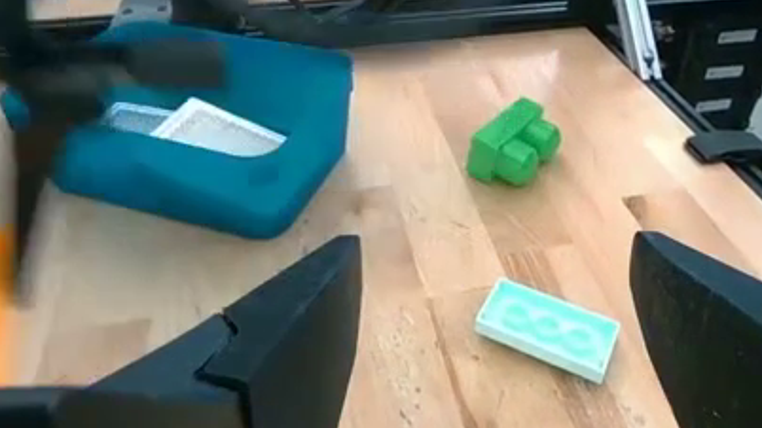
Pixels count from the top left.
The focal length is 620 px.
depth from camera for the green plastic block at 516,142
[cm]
39.7 cm
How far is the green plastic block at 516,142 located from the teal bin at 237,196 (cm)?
17.4 cm
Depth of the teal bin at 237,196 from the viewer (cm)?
33.2 cm
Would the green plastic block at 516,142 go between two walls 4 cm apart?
no
